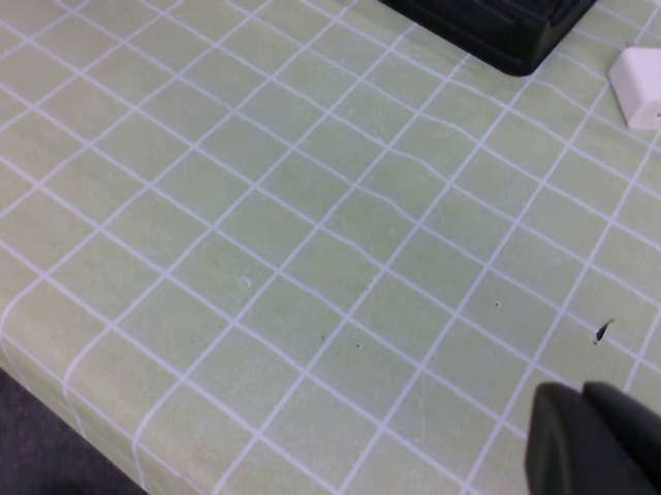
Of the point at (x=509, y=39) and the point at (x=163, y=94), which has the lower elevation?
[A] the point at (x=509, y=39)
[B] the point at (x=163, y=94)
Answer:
[B] the point at (x=163, y=94)
